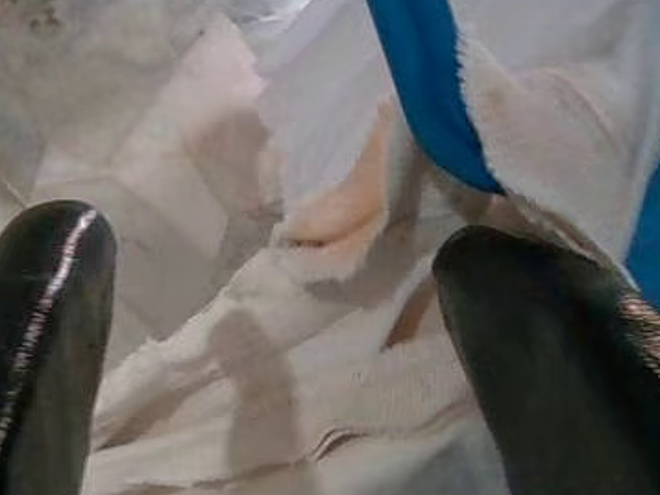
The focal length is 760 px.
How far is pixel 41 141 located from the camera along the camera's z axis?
0.87 meters

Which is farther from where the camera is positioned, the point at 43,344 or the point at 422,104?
the point at 422,104

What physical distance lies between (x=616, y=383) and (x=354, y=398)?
70 mm

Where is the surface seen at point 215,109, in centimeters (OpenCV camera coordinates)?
(-16.2, -19.6, 104.5)

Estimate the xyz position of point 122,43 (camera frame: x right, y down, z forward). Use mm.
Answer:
(-291, -289, 1018)

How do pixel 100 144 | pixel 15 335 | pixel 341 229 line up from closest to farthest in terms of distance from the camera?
1. pixel 15 335
2. pixel 341 229
3. pixel 100 144

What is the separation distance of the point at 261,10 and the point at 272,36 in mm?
59

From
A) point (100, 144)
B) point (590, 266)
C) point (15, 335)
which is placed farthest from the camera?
point (100, 144)

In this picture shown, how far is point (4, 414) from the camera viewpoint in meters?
0.06

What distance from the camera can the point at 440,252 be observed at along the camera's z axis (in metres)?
0.11

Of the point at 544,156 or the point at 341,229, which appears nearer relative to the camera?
the point at 544,156

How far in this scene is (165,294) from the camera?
857 mm

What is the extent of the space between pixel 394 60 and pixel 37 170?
0.83 metres

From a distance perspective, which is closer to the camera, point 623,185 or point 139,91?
point 623,185

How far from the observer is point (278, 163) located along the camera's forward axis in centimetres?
105.4

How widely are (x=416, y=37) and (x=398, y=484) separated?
3.16 inches

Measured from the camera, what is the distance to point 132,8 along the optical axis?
106.3 centimetres

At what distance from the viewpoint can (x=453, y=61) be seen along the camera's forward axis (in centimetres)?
10.0

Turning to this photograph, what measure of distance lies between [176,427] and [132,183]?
80.7 cm

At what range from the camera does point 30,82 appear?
90.4cm

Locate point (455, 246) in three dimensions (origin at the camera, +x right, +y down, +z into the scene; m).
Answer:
(0.017, 0.000, 0.106)

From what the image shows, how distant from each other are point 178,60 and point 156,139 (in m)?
0.16

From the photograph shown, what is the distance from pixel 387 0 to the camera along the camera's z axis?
99 mm
